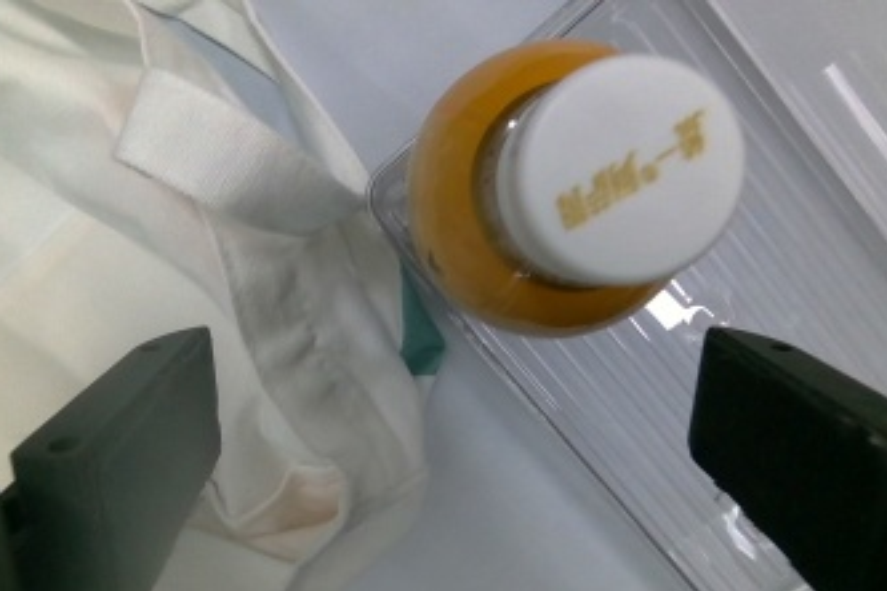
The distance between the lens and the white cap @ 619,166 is 7.3 cm.
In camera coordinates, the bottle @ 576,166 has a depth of 7.4 cm.
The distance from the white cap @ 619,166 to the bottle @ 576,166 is 0.5 cm.
